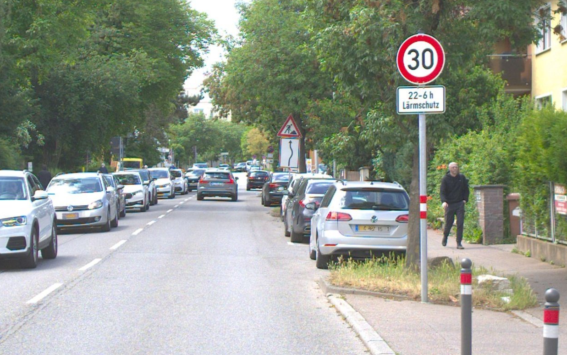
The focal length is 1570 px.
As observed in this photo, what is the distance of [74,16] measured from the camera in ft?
199

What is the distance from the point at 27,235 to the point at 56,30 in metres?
35.5

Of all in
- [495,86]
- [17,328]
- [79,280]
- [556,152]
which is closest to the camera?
[17,328]

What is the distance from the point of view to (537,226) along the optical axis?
28.6 meters

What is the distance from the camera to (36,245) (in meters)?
24.6

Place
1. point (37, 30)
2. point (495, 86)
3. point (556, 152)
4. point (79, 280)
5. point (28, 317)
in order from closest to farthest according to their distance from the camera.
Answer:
point (28, 317) < point (79, 280) < point (556, 152) < point (495, 86) < point (37, 30)

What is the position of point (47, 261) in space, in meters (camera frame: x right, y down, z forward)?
(-3.77, 1.33, 25.01)

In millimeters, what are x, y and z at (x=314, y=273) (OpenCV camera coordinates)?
(477, 1482, 24354)

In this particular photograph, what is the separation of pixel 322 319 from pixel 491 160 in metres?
20.0

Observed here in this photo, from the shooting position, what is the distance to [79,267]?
2461 centimetres

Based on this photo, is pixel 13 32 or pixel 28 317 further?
pixel 13 32

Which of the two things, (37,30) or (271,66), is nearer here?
(271,66)

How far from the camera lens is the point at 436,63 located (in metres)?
18.7

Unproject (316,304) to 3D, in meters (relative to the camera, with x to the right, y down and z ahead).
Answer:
(0.40, 1.50, 18.79)

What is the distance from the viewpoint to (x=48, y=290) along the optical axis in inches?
772

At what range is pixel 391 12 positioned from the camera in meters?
20.1

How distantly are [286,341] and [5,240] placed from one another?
35.1 ft

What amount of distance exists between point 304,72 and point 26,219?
84.8ft

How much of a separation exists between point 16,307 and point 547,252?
12478 mm

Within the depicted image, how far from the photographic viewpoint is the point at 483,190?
104 feet

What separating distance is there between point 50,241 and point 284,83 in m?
26.8

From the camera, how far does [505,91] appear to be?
4801 centimetres

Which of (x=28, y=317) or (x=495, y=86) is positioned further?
(x=495, y=86)
